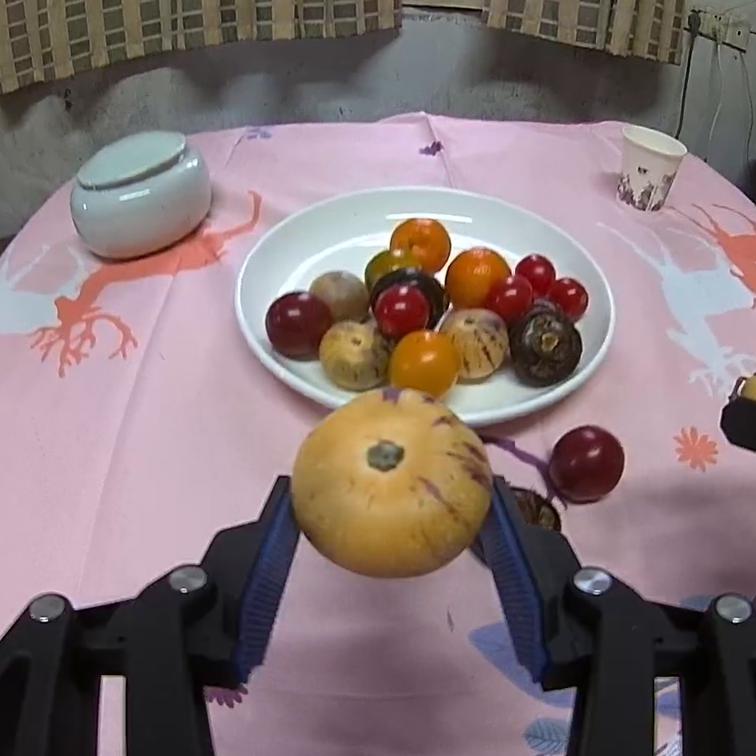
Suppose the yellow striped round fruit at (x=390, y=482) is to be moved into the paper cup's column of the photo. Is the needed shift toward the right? Yes
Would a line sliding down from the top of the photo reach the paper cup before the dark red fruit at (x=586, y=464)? Yes
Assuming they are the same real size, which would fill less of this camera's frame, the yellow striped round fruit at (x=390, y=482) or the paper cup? The paper cup
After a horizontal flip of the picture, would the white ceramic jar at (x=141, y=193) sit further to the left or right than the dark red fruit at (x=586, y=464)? Right
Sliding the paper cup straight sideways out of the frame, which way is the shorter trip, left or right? Right
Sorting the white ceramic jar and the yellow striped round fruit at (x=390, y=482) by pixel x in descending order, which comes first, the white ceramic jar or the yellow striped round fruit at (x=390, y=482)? The yellow striped round fruit
